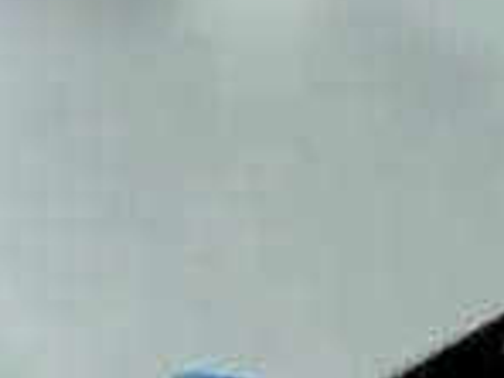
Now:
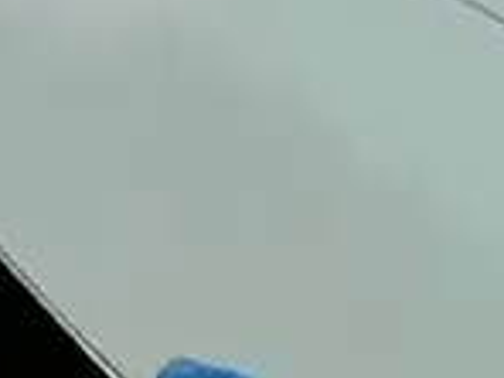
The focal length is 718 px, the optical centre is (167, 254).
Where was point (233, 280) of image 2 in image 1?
out of view
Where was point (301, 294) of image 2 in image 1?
out of view
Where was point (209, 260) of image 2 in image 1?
out of view
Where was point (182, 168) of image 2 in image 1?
out of view
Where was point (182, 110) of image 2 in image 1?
out of view
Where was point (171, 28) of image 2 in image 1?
out of view
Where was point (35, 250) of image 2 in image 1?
out of view
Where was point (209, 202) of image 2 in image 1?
out of view
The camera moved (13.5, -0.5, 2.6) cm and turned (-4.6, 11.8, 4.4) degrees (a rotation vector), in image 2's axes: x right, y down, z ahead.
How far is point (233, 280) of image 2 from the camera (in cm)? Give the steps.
Match in image 1: out of view, so can't triangulate
Depth by eye ≈ 19.6 cm
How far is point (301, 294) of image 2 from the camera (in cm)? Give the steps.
Match in image 1: out of view, so can't triangulate
Depth by eye ≈ 19.5 cm
